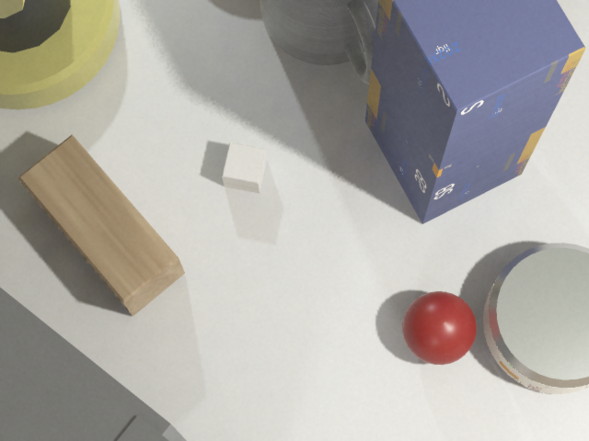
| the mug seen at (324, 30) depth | 80.3 centimeters |
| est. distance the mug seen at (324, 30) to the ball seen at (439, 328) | 18.8 centimeters |
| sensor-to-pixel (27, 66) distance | 82.2 centimeters |
